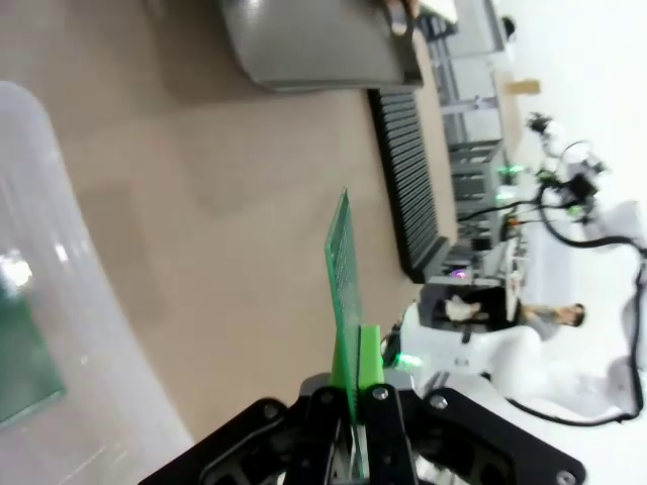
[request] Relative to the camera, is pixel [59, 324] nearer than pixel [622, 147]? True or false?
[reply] true
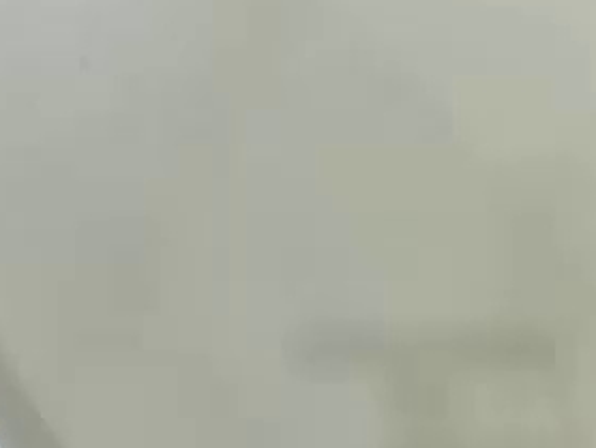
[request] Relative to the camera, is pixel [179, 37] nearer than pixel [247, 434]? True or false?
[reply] false
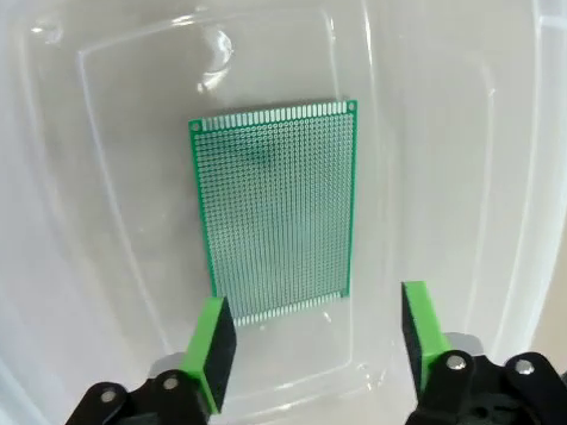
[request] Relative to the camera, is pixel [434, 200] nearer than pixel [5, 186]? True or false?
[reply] false
